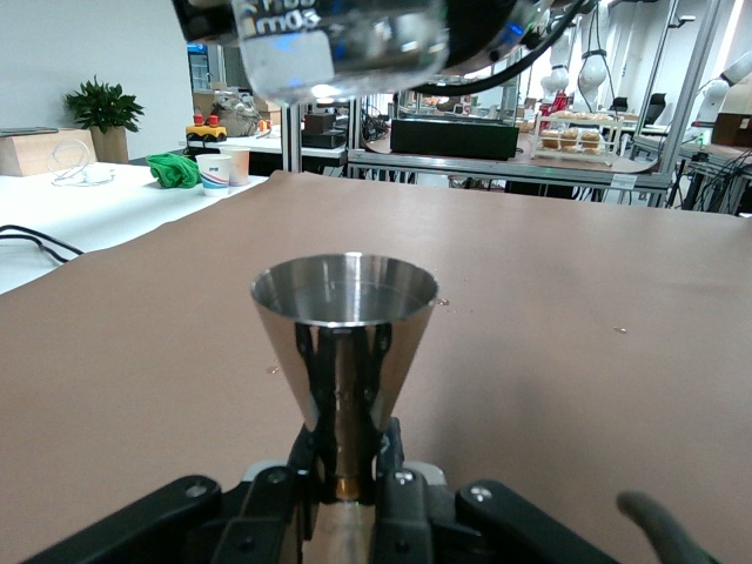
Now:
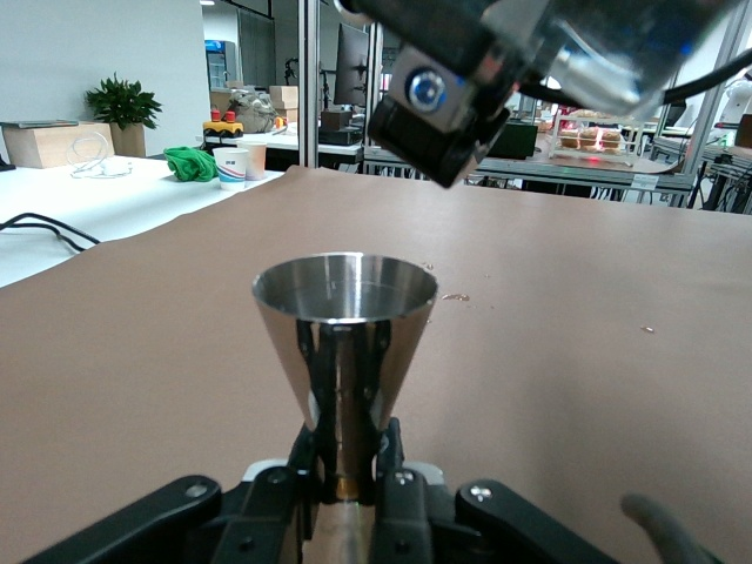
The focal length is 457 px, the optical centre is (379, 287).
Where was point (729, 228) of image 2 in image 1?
[702, 227]
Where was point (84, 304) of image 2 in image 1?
[68, 317]
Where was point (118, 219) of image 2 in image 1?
[101, 228]
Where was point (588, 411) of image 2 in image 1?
[562, 412]
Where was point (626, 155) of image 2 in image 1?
[606, 155]
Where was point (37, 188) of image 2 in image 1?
[17, 197]
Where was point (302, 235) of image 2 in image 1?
[286, 242]
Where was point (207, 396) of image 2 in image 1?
[193, 406]
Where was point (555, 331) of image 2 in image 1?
[532, 334]
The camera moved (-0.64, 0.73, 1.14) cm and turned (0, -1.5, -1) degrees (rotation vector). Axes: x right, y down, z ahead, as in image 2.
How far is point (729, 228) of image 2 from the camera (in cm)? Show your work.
Match in image 1: (702, 227)
Lens distortion: small
With the camera's turn undone = (702, 227) rotated by (0, 1.5, 1) degrees = (721, 232)
Parallax in x = 721 − 729 = -8 px, too small to triangulate
Estimated depth ≈ 91.5 cm
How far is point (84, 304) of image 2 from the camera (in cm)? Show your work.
Match in image 1: (68, 317)
Lens distortion: small
With the camera's turn undone = (68, 317) rotated by (0, 1.5, 1) degrees = (85, 311)
Parallax in y = 311 − 304 = 7 px, too small to triangulate
Estimated depth ≈ 45.6 cm
